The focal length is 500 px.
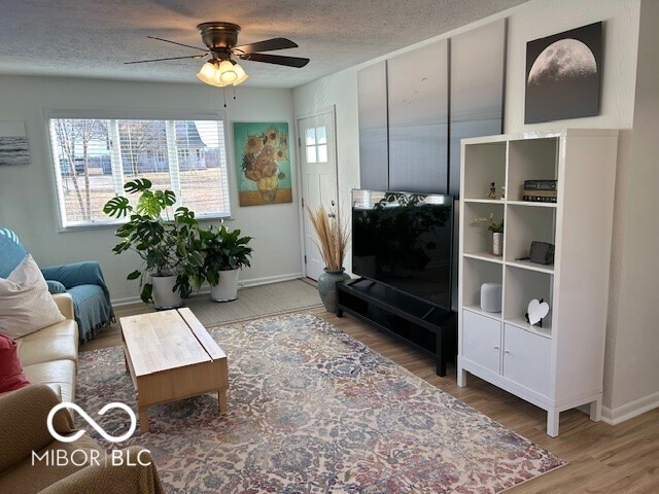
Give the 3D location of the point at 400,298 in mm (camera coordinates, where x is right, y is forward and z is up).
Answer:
(567, 4000, -418)

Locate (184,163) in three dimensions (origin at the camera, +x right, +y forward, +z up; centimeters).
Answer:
(-162, 558, 94)

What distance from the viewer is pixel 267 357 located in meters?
3.73

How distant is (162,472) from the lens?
2.37 metres

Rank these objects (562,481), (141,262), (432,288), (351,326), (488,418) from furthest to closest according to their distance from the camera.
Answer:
(141,262) → (351,326) → (432,288) → (488,418) → (562,481)

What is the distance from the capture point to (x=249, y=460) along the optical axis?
244 centimetres

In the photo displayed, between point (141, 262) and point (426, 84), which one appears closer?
point (426, 84)

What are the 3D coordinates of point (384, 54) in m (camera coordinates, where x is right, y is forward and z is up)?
(0.46, 4.17, 1.62)

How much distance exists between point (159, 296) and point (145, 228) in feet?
2.34

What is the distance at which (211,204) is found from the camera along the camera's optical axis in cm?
578

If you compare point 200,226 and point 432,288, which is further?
point 200,226

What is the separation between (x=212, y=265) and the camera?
523 centimetres

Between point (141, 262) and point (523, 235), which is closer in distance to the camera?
point (523, 235)

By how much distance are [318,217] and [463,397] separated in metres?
2.26

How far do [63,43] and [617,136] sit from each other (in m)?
3.53

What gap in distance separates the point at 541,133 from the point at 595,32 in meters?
0.62

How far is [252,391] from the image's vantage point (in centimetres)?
318

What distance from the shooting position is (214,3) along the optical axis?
268cm

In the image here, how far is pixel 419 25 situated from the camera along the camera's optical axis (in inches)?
130

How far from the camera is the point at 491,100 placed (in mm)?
3232

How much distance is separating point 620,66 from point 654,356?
5.27 feet

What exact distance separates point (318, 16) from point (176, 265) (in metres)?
3.06

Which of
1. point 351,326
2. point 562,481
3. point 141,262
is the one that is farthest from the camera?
point 141,262
